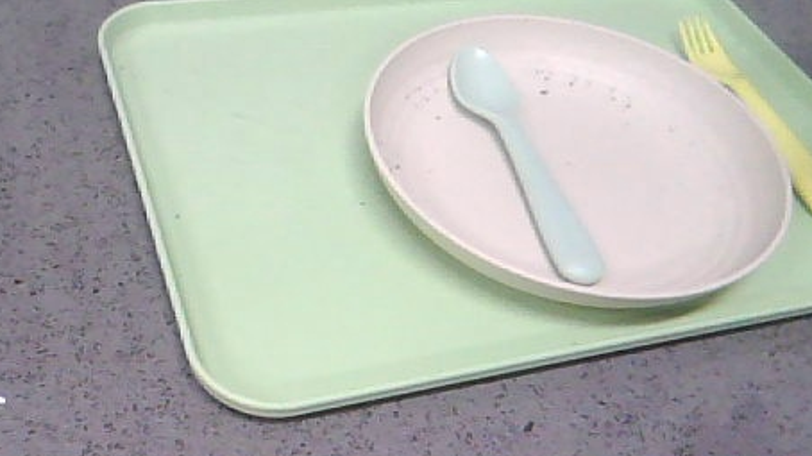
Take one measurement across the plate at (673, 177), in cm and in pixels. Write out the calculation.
Real span ≈ 19.4 cm
Edges: (369, 94), (783, 232)
Apparent span = √((783 − 369)² + (232 − 94)²) = 436 px
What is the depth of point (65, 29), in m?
0.47
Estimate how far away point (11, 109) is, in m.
0.43
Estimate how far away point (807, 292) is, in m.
0.40
